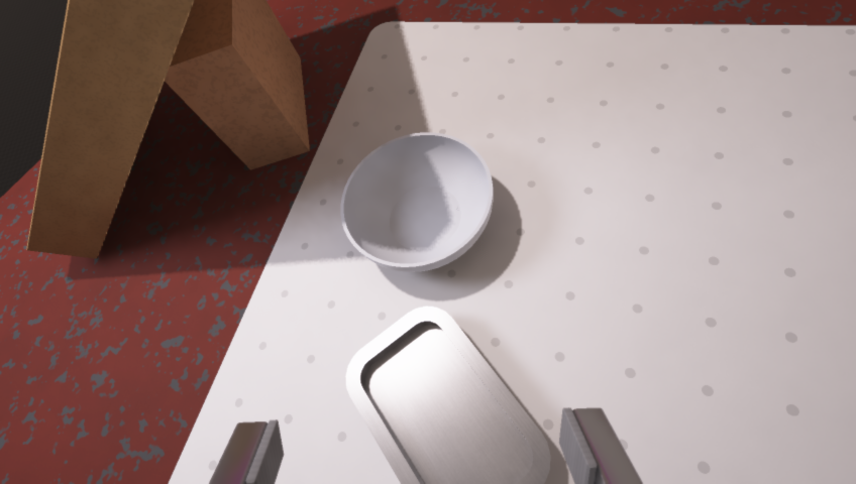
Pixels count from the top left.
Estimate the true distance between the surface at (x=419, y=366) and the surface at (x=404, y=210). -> 10 cm
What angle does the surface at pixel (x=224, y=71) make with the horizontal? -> 90 degrees
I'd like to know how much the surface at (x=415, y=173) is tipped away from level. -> 33 degrees
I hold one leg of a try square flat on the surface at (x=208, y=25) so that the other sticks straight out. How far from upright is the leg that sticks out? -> 0 degrees
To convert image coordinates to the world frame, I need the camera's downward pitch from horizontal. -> 61 degrees
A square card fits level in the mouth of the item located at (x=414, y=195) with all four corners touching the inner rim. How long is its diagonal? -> 8 cm
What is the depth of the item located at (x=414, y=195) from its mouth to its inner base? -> 3 cm
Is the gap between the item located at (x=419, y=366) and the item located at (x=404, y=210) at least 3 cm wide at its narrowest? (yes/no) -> No
